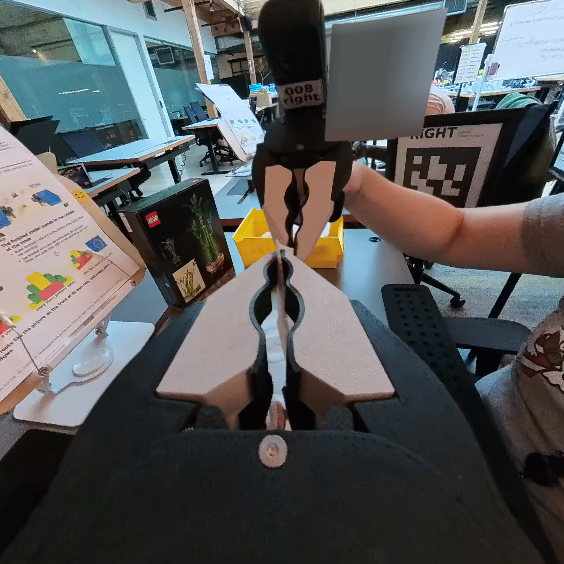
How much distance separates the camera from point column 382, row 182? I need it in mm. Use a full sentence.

The distance between the lens and point column 382, row 182 is 327mm.

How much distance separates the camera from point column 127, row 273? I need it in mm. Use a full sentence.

The distance between the lens and point column 127, row 273 is 485mm.

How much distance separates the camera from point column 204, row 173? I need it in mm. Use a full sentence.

The distance between the lens and point column 204, row 173 is 4602mm.

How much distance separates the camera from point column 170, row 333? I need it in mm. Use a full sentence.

The distance between the lens and point column 170, row 333 is 82mm.

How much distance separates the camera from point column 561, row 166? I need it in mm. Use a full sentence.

The distance between the lens and point column 561, row 166 is 696mm.

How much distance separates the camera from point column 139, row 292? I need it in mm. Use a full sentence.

The distance between the lens and point column 139, row 292 is 692mm.

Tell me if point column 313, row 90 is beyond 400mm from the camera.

No.

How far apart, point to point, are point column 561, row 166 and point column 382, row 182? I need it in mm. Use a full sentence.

Point column 561, row 166 and point column 382, row 182 are 766mm apart.

